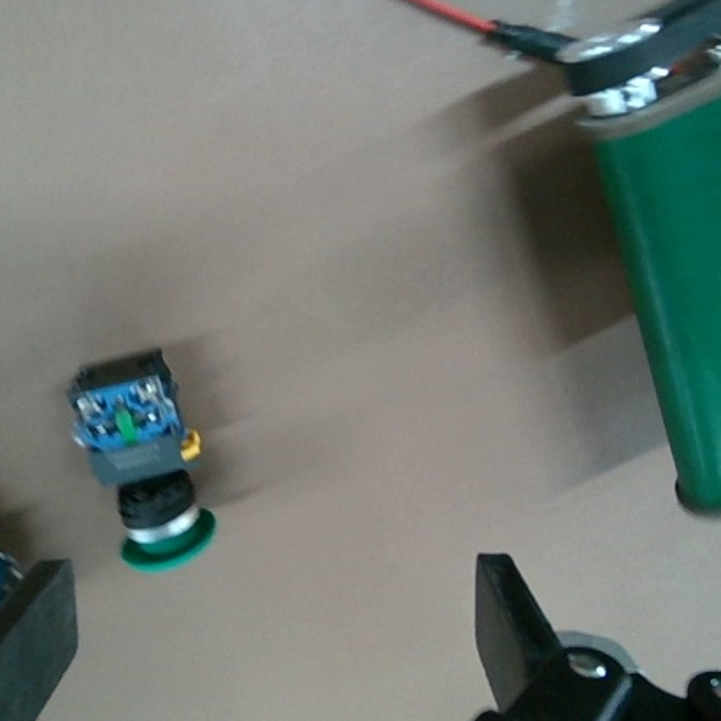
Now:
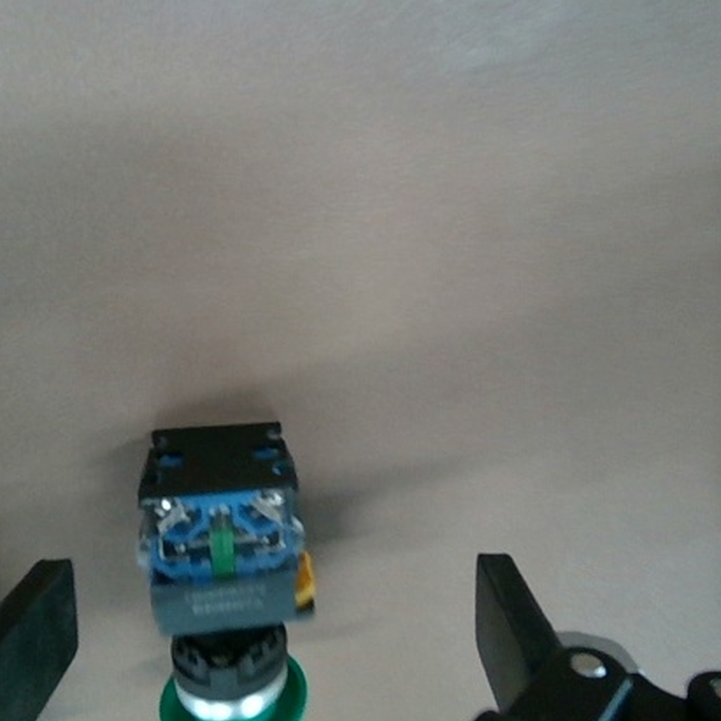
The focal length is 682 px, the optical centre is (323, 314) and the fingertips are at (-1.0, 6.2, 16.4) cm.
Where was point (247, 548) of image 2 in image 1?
[141, 422]
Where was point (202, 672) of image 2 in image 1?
[133, 510]
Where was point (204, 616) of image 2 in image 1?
[124, 470]
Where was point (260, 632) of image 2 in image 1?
[166, 480]
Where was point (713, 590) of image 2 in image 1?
[516, 430]
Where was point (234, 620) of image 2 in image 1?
[144, 471]
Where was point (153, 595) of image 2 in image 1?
[89, 460]
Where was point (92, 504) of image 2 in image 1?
[52, 424]
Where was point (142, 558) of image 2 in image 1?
[78, 438]
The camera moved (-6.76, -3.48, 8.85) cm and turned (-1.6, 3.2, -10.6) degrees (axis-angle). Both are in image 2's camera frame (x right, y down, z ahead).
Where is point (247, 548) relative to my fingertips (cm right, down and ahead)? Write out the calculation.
Match in image 1: (141, 422)
Lens distortion: small
Without the rotation = (141, 422) rotated by (1.6, -3.2, 10.6) degrees = (85, 365)
Parallax in y = 365 - 548 = -183 px
Pixels from centre = 365 - 314 = 51 px
Depth = (focal length * move down - pixels from centre * move ahead) / parallax = (682 * (-3.48) - 51 * 8.85) / (-183) = (-2373.36 - 451.35) / (-183) = -2824.71 / (-183) = 15.4 cm
Right of the camera = (x - centre x) * depth / focal length = (247 - 323) * 15.4 / 682 = -1.7 cm
Down from the camera = (y - centre y) * depth / focal length = (548 - 314) * 15.4 / 682 = 5.3 cm
Offset = (right, down, depth) - fingertips = (-1.7, 5.3, 15.4) - (-1.0, 6.2, 16.4) = (-0.7, -0.9, -1.0) cm
Would the fingertips close on that exact spot? maybe
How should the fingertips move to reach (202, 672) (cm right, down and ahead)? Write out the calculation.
Match in image 1: (133, 510)
Lens distortion: small
Without the rotation = (133, 510) rotated by (1.6, -3.2, 10.6) degrees = (61, 451)
Parallax in y = 451 - 672 = -221 px
Pixels from centre = 451 - 314 = 137 px
Depth = (focal length * move down - pixels from centre * move ahead) / parallax = (682 * (-3.48) - 137 * 8.85) / (-221) = (-2373.36 - 1212.45) / (-221) = -3585.81 / (-221) = 16.2 cm
Right of the camera = (x - centre x) * depth / focal length = (202 - 323) * 16.2 / 682 = -2.9 cm
Down from the camera = (y - centre y) * depth / focal length = (672 - 314) * 16.2 / 682 = 8.5 cm
Offset = (right, down, depth) - fingertips = (-2.9, 8.5, 16.2) - (-1.0, 6.2, 16.4) = (-1.9, 2.3, -0.2) cm
Would the fingertips close on that exact spot? no
